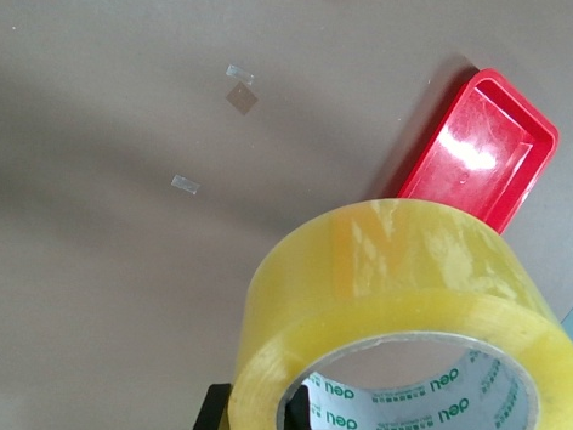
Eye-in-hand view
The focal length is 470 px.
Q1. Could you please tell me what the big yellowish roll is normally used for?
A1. Sealing boxes and packages

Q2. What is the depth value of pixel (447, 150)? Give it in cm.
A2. 70.6 cm

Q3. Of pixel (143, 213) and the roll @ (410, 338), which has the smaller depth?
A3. the roll @ (410, 338)

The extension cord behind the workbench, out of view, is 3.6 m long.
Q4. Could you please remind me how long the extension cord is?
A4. The extension cord is 3.6 m long.

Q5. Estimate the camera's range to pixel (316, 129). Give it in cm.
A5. 58.2 cm

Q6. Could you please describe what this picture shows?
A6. A large roll of yellowish clear tape is held near the camera above a grey-brown surface, with a shallow red tray beyond it and a few small stuck-on pieces to the left.

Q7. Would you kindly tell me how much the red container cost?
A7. Can't tell from the photo

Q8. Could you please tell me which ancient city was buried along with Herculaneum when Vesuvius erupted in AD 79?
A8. Pompeii was buried along with Herculaneum.

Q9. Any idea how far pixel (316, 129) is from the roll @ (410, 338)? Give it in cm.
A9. 48.0 cm

